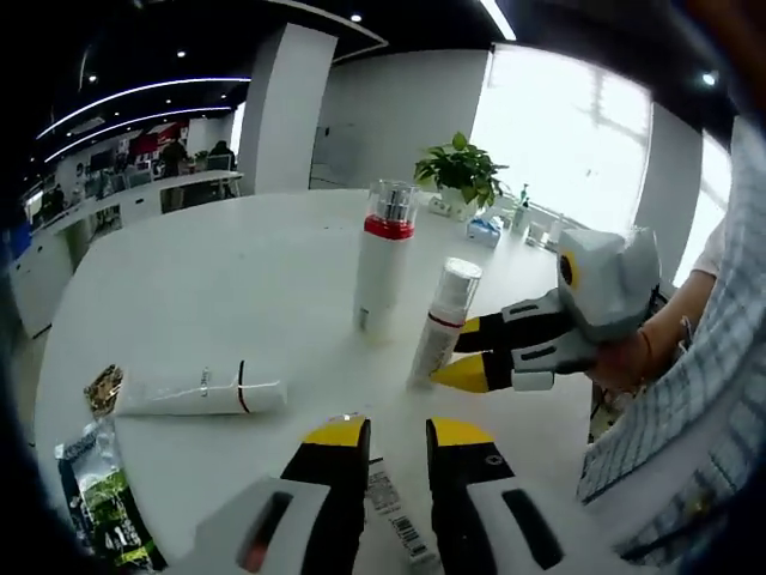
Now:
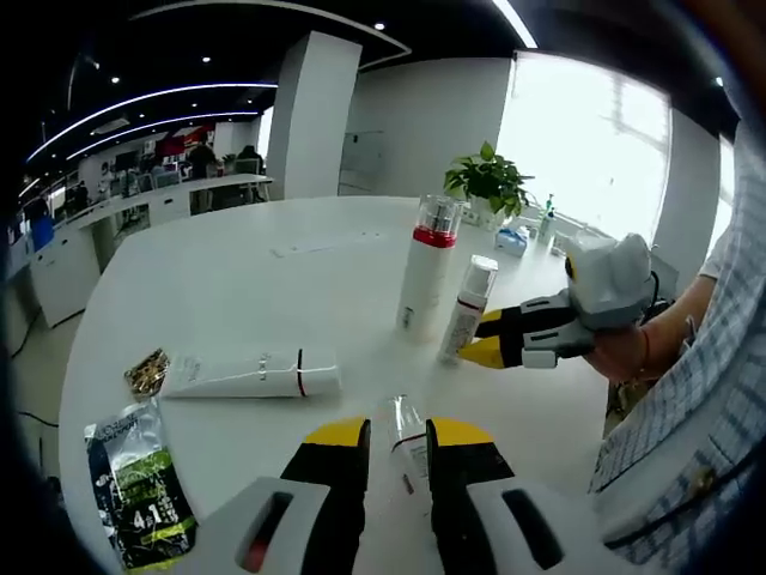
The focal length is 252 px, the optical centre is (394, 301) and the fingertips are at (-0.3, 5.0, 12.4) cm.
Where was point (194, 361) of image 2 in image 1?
[141, 377]
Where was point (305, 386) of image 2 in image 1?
[248, 403]
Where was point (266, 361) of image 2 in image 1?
[207, 376]
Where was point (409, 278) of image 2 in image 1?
[363, 275]
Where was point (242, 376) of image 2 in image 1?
[184, 393]
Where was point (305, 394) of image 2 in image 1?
[250, 411]
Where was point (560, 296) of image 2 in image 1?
[548, 298]
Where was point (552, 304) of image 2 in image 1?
[541, 310]
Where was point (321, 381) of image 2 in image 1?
[265, 397]
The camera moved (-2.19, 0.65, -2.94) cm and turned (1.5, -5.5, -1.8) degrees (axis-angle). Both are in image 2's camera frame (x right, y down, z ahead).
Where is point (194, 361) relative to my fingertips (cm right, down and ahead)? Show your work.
In image 1: (141, 377)
Lens distortion: too large to triangulate
Depth ≈ 18.3 cm
Right of the camera ≈ -19.5 cm
Down from the camera ≈ 5.8 cm
Offset = (right, down, depth) − fingertips = (-19.5, 5.8, 18.3) − (-0.3, 5.0, 12.4) = (-19.2, 0.8, 5.9) cm
Would the fingertips close on that exact spot? no
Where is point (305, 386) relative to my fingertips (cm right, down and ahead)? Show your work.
In image 1: (248, 403)
Lens distortion: too large to triangulate
Depth ≈ 19.0 cm
Right of the camera ≈ -7.3 cm
Down from the camera ≈ 6.9 cm
Offset = (right, down, depth) − fingertips = (-7.3, 6.9, 19.0) − (-0.3, 5.0, 12.4) = (-7.0, 1.9, 6.6) cm
Would the fingertips close on that exact spot? no
